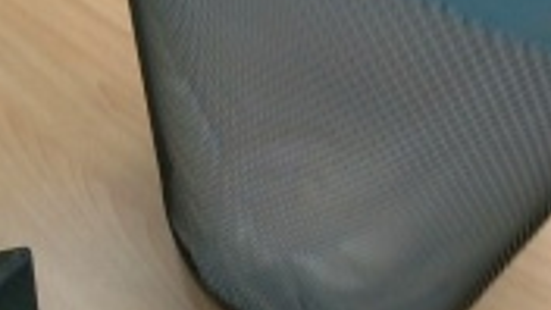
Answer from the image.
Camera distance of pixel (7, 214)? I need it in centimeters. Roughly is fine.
Approx. 38 cm.
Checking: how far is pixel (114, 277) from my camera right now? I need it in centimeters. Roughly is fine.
Approx. 36 cm.
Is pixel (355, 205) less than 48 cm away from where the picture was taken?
Yes.
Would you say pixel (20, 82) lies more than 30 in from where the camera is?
No.
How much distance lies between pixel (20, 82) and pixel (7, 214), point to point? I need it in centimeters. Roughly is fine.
Approx. 10 cm.
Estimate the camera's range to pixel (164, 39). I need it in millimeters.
Approx. 227 mm.
